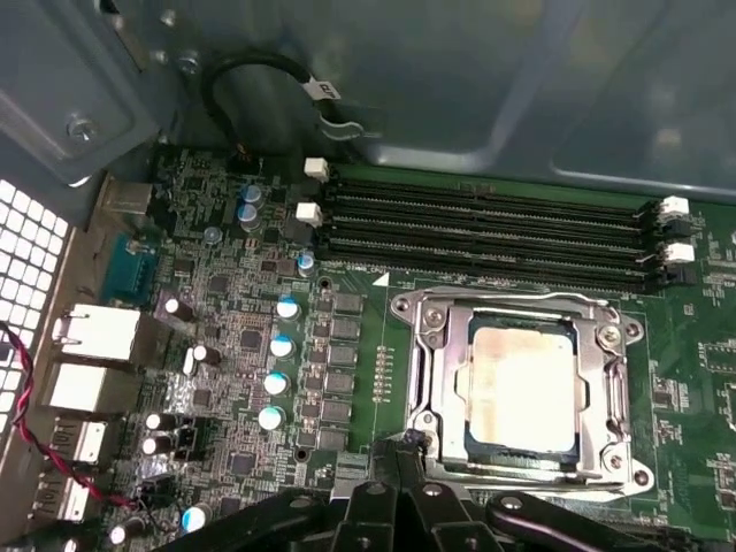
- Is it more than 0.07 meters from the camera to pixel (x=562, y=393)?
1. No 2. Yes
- 2
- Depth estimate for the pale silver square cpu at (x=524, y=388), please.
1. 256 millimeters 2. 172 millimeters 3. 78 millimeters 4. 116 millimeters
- 2
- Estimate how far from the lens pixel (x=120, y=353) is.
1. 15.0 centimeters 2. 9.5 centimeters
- 1
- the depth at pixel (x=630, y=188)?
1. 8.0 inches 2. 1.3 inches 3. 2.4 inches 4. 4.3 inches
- 1
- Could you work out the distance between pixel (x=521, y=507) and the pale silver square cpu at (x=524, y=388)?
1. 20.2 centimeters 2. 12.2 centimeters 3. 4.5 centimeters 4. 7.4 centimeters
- 4
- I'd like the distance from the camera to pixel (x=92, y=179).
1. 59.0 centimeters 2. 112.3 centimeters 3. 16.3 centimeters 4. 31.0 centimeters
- 3
